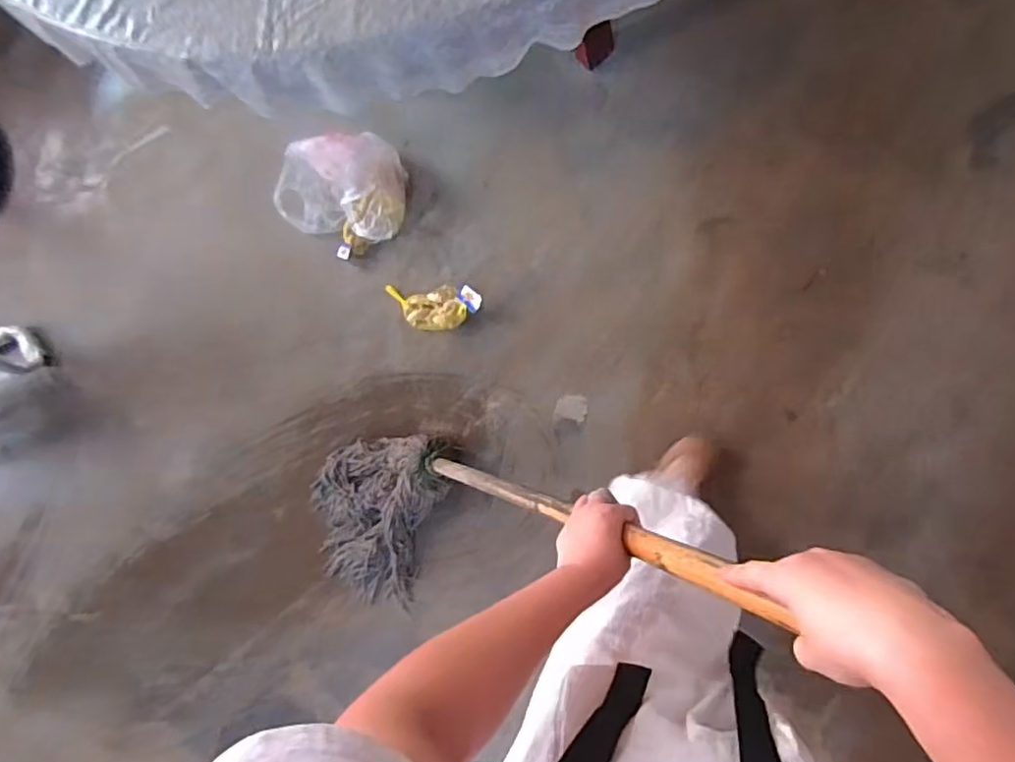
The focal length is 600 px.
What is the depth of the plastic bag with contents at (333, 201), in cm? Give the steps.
Edges: (273, 195), (408, 195)
Actual size: about 31.7 cm
Apparent size = 408 - 273 = 135 px
Distance = focal length * actual size / apparent size = 600 * 31.7 / 135 = 140.9 cm
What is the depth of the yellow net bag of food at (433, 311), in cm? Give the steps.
Edges: (389, 296), (482, 297)
Actual size: about 21.7 cm
Apparent size = sqrt((482 - 389)^2 + (297 - 296)^2) = 93 px
Distance = focal length * actual size / apparent size = 600 * 21.7 / 93 = 140.0 cm
